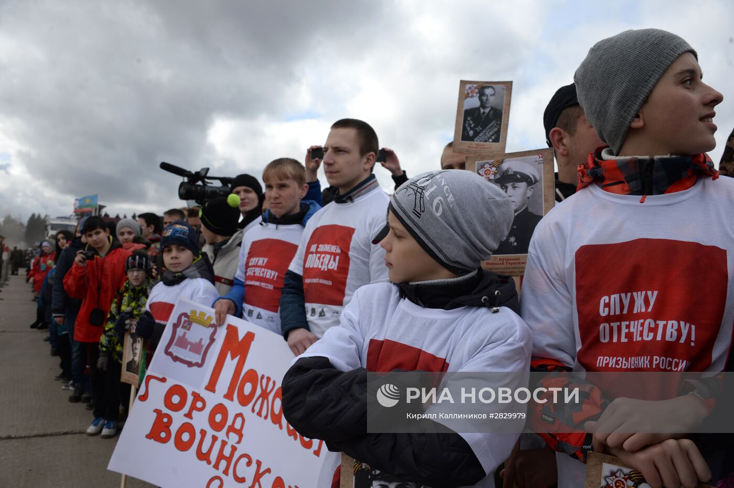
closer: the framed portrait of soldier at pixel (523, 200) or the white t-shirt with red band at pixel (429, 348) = white t-shirt with red band
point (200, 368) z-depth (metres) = 2.3
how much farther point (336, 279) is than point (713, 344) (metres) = 0.9
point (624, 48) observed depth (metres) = 1.2
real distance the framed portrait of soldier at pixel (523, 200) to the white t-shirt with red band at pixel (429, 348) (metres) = 0.6
